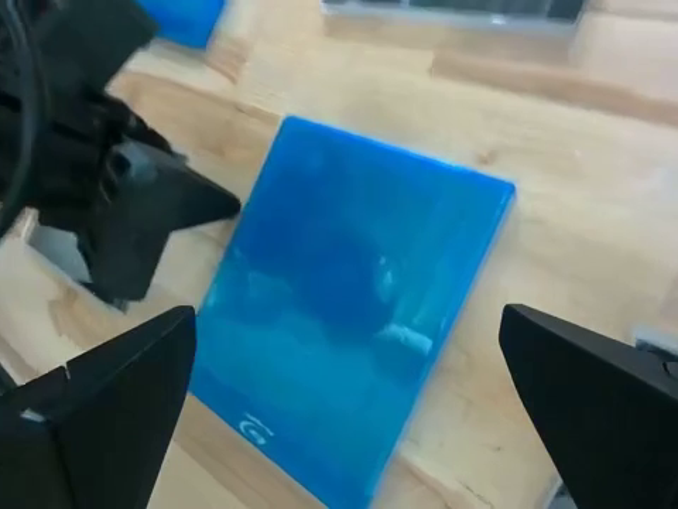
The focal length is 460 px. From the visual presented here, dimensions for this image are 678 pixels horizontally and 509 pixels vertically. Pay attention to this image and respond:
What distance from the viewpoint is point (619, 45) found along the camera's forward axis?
20.1 cm

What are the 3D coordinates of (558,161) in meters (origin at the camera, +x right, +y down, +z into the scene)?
(0.096, -0.041, 0.205)

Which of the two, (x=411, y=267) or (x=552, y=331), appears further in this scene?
(x=411, y=267)

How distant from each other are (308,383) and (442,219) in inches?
4.19

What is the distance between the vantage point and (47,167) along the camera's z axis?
7.24 inches

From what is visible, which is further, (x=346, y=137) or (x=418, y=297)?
(x=346, y=137)

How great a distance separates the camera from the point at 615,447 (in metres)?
0.077

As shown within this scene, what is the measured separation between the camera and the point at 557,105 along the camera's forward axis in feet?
0.686

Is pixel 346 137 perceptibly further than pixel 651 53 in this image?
Yes

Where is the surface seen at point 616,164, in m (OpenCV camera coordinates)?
(0.115, -0.037, 0.195)

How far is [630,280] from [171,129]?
0.291m

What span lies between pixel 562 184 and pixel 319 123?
0.436ft

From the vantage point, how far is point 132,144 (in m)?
0.167

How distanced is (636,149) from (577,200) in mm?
30

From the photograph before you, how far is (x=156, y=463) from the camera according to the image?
0.083 meters

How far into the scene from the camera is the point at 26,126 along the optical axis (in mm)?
167

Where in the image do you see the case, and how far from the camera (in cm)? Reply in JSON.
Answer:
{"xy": [360, 352], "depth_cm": 22.7}

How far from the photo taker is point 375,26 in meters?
0.259
